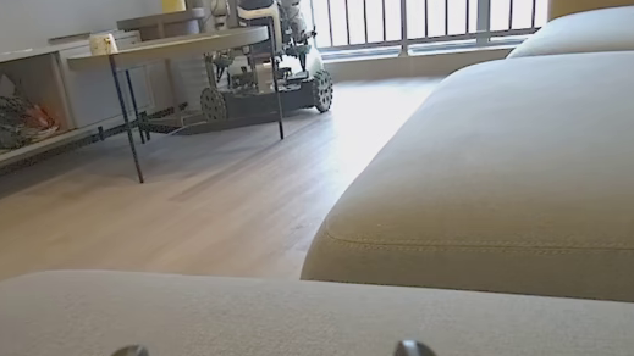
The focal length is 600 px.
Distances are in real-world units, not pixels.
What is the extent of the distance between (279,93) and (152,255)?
133.4 centimetres

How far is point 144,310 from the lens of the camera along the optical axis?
1.315 ft

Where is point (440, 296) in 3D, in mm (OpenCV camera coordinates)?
(77, 75, 379)

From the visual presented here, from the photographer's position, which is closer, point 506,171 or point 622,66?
point 506,171

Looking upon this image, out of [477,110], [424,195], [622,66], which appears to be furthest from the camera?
[622,66]

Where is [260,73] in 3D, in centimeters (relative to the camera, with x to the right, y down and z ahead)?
(-25.5, -46.2, 279.7)

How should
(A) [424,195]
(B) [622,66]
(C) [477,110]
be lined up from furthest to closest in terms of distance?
(B) [622,66] → (C) [477,110] → (A) [424,195]

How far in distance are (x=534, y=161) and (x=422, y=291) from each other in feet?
1.22

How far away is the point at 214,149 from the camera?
246.6cm

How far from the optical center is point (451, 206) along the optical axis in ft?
2.05

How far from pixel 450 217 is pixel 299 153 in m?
1.60

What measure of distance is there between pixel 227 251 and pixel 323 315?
109.5cm

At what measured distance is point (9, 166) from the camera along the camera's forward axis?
2.60m

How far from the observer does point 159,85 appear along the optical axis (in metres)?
3.09

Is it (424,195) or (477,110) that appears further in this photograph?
(477,110)

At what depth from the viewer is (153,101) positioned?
9.987 feet

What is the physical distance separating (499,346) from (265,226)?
126.8 cm

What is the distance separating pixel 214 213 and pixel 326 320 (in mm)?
1368

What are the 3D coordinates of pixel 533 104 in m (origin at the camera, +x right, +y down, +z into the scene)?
(0.323, -0.107, 0.966)

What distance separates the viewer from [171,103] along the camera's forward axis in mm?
3148

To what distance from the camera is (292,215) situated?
161.1 centimetres

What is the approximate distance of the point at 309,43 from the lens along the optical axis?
286.0 centimetres
